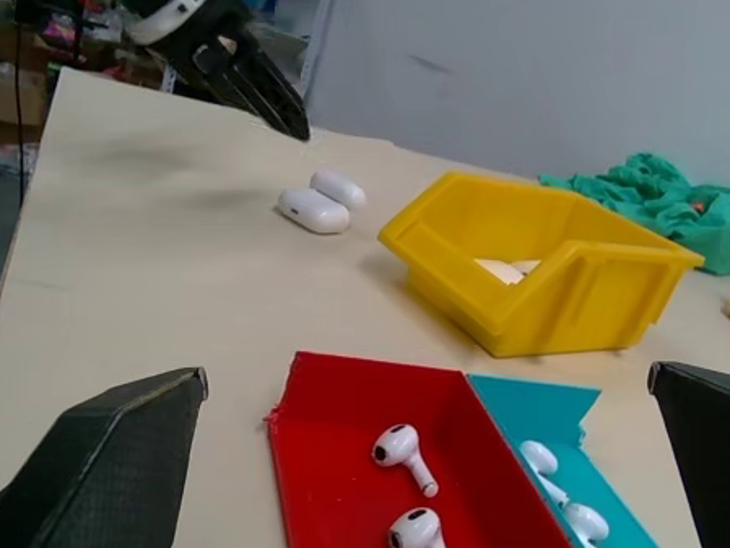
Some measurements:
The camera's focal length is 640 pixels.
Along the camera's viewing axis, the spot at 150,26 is 39.5 centimetres out.
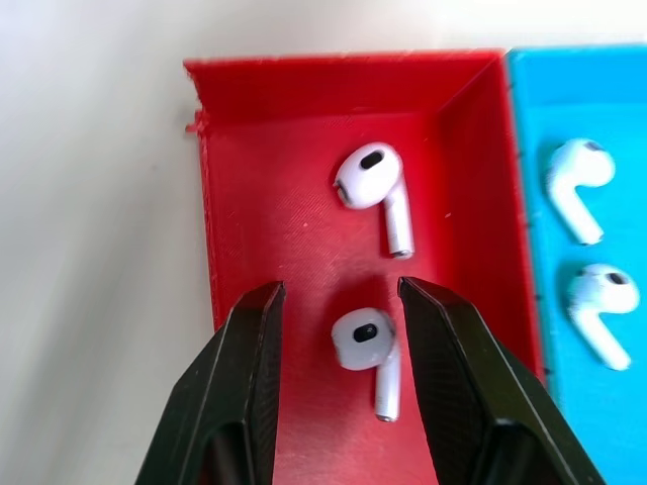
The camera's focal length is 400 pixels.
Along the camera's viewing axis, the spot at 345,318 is 10.8 centimetres out.
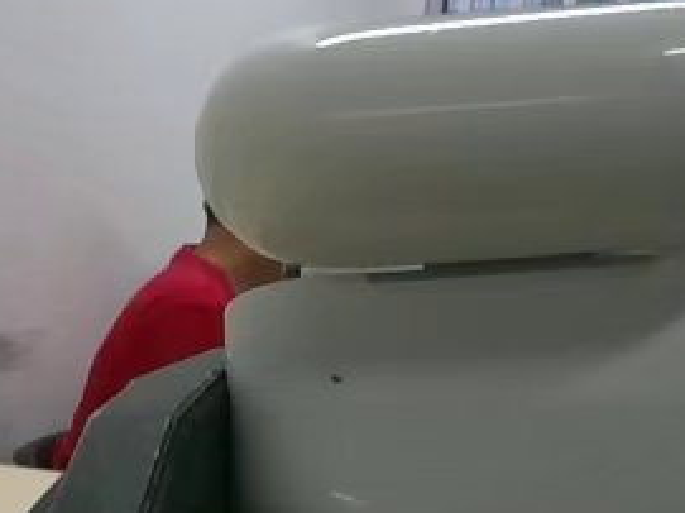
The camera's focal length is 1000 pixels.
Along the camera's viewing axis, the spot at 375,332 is 8.9 centimetres out.
